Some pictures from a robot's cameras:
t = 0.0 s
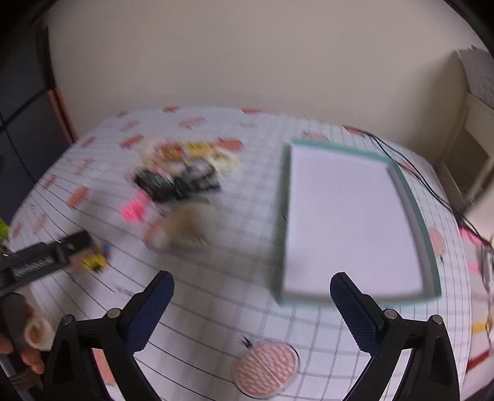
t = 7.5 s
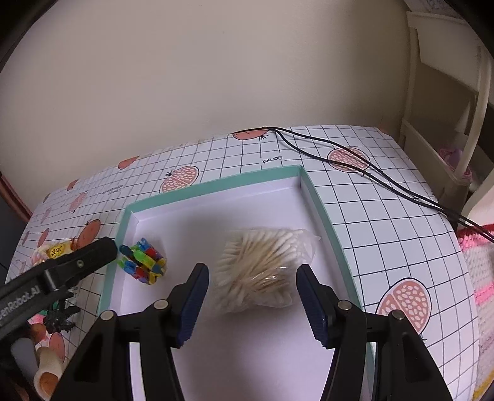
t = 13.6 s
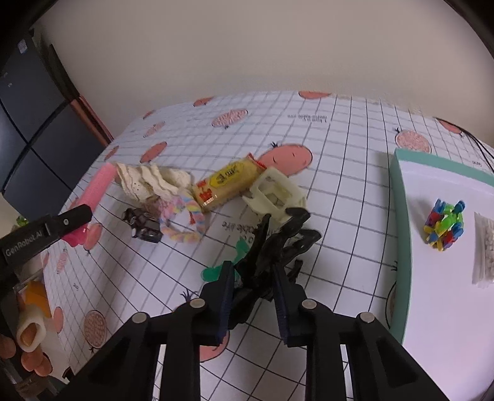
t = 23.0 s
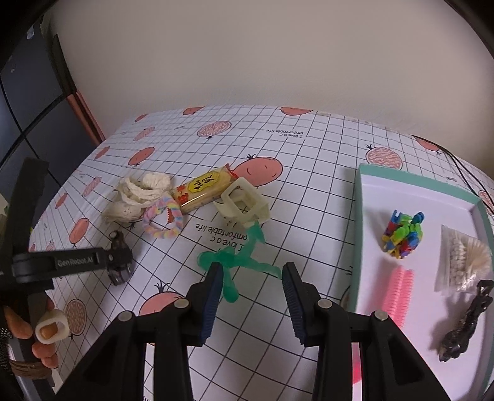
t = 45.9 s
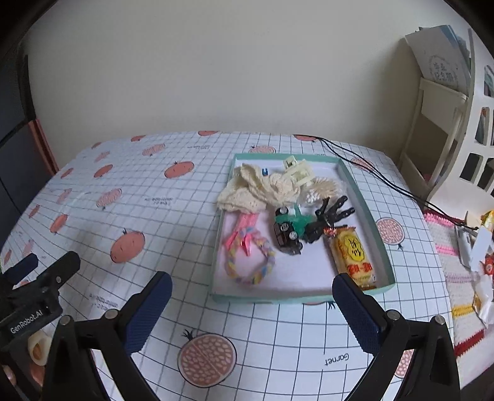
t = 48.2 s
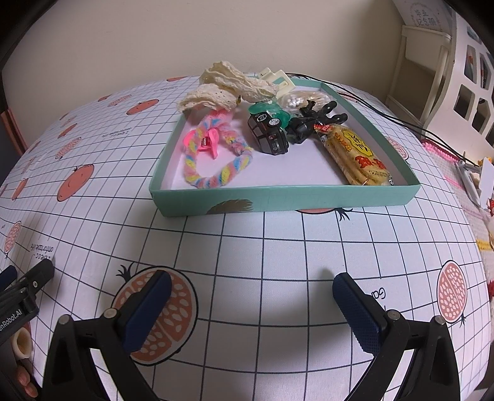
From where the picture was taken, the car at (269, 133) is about 165 millimetres away.
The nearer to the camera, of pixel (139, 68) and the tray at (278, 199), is the tray at (278, 199).
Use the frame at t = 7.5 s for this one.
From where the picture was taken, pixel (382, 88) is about 283 millimetres away.
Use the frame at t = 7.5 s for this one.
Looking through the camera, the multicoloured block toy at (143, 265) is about 156 millimetres away.
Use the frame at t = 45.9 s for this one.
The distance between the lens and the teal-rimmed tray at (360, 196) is 291 millimetres.
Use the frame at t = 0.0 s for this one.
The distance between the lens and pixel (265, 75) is 479 millimetres.
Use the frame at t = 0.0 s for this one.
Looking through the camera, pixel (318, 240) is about 233 millimetres away.
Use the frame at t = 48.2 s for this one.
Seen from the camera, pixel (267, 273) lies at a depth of 114 millimetres.
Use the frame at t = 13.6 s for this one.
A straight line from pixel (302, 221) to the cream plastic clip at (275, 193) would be 45 millimetres long.
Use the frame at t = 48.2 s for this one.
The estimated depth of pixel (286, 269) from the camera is 115 millimetres.
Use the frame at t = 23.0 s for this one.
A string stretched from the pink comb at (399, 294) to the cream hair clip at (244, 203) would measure 171 millimetres.
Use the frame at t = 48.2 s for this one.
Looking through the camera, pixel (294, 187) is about 124 millimetres away.
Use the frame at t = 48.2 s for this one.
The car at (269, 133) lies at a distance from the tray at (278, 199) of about 68 millimetres.
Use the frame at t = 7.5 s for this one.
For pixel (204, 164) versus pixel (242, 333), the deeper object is pixel (204, 164).
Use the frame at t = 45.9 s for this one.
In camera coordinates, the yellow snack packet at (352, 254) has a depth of 210 millimetres.
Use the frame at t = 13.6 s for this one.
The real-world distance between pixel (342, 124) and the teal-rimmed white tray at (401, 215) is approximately 173 millimetres.
